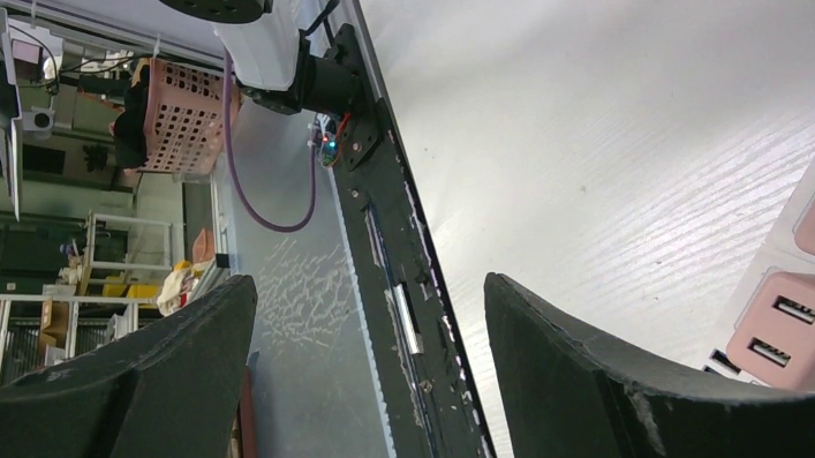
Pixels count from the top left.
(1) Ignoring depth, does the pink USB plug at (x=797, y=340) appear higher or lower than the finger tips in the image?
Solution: lower
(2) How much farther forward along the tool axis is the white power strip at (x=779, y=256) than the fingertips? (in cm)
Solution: 4.8
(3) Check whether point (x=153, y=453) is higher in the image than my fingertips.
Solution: no
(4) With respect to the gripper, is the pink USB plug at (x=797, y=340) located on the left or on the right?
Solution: right
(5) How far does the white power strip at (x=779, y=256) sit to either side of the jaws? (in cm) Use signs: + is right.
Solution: +18.4
